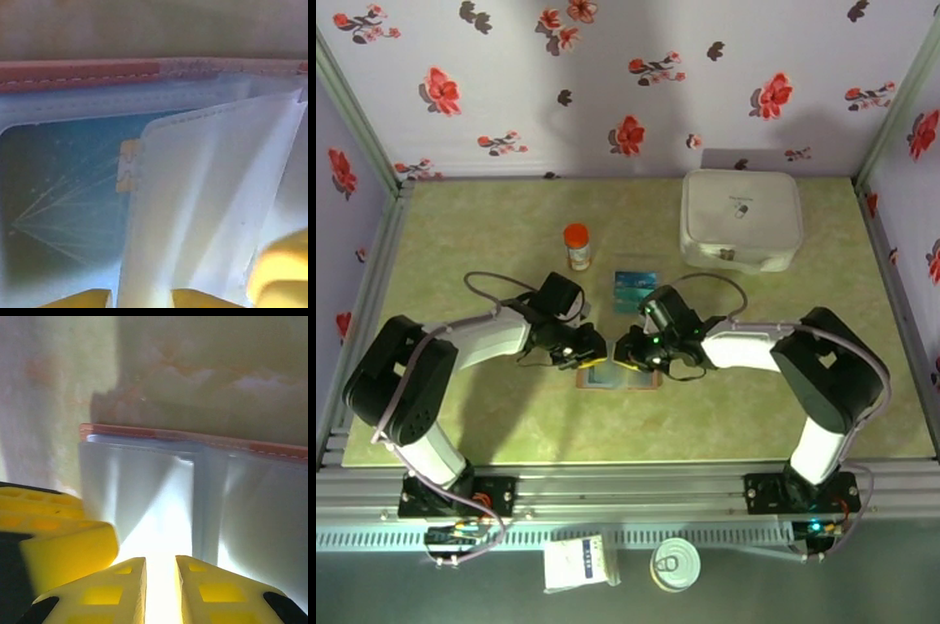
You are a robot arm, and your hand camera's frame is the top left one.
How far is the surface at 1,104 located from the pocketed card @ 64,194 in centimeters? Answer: 2.1 cm
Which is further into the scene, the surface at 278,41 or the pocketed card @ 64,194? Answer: the surface at 278,41
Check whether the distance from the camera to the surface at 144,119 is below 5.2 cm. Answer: no
